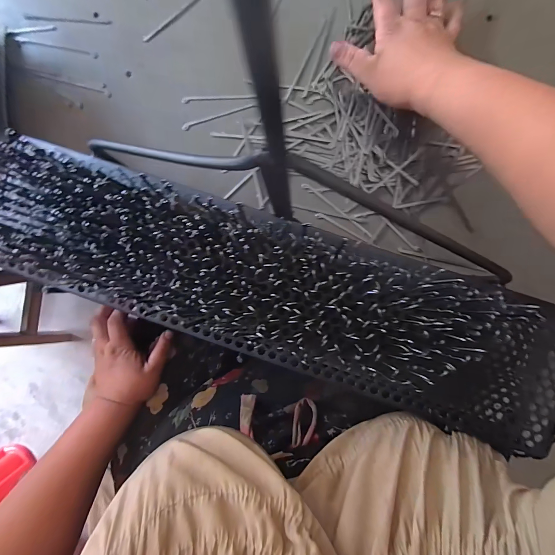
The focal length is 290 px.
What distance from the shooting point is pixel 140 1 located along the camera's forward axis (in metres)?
0.380

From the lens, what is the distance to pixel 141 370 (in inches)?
14.91

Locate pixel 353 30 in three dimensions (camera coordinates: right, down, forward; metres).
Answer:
(0.089, -0.288, 0.352)

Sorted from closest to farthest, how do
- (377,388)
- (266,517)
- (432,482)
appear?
(266,517) < (432,482) < (377,388)

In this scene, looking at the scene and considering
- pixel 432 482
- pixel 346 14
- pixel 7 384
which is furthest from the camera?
pixel 7 384

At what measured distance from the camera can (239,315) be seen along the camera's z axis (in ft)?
0.836

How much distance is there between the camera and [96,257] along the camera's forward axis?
0.862 ft

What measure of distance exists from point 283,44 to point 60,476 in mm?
578

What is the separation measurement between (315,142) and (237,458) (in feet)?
1.121

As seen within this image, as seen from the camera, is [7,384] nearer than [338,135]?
No

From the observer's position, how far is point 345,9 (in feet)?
1.153

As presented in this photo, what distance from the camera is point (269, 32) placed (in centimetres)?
36.2

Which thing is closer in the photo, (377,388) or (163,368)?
(377,388)

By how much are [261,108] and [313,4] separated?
5.16 inches

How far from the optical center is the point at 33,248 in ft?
0.878

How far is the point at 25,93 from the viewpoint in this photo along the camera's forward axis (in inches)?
14.87

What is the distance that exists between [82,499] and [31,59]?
55.3 cm

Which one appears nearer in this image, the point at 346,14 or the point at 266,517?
the point at 266,517

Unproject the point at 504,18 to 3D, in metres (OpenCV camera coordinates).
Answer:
(0.255, -0.289, 0.338)

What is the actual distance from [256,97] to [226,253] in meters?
0.231

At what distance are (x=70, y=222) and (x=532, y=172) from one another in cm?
39.2

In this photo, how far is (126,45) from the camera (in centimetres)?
38.0

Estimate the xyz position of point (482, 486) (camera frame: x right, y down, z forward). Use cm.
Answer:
(15.6, 16.0, 21.8)
